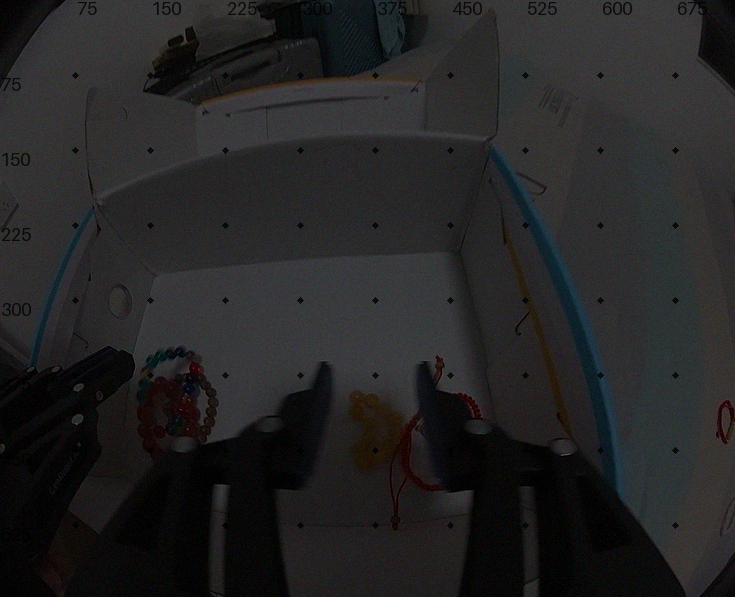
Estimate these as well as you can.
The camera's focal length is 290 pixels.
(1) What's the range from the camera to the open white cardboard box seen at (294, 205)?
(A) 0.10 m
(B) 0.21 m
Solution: (B) 0.21 m
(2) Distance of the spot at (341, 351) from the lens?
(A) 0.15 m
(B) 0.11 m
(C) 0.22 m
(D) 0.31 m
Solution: (C) 0.22 m
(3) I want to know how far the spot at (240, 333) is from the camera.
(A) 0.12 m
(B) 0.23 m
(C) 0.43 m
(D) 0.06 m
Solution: (B) 0.23 m
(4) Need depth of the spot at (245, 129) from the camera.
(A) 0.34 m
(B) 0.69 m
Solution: (A) 0.34 m
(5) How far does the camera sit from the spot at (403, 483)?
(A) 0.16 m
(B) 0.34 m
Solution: (A) 0.16 m
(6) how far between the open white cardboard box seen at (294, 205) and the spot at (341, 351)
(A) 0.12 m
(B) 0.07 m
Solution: (A) 0.12 m
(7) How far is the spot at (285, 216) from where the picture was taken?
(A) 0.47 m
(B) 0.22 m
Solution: (B) 0.22 m
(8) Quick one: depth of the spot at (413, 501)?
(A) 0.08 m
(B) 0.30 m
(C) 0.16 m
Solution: (C) 0.16 m
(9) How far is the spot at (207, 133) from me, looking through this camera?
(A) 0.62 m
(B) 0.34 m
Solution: (B) 0.34 m
